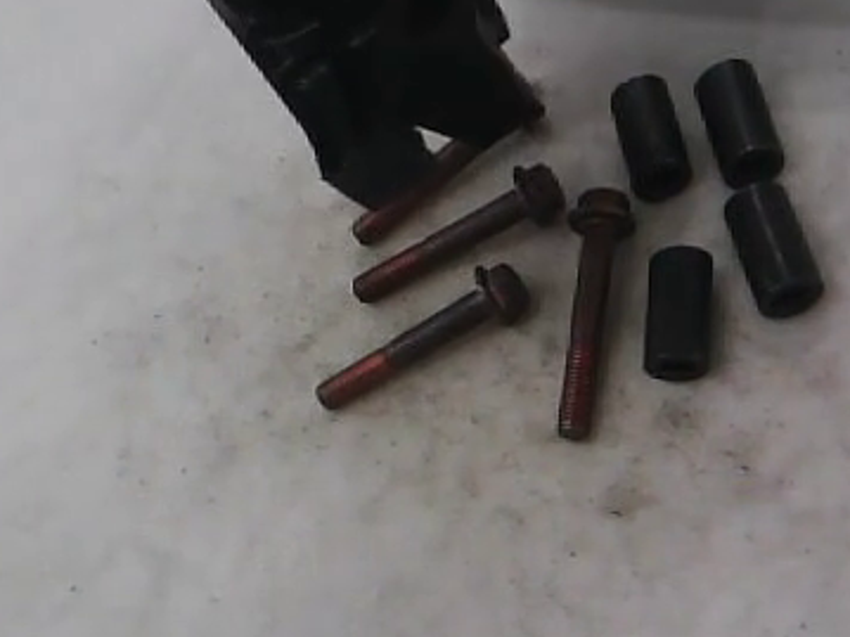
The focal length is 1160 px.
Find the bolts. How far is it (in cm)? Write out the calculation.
Position in the image: (588, 313)
Edges: (585, 438), (605, 190)
Size in pixels = √((605 − 585)² + (438 − 190)²) = 249 px
Actual size ≈ 7.3 cm
Distance = focal length × actual size / size in pixels = 1160 × 7.3 / 249 = 34.0 cm
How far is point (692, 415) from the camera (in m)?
0.32
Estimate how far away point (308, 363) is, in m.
0.38
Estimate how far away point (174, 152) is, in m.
0.45
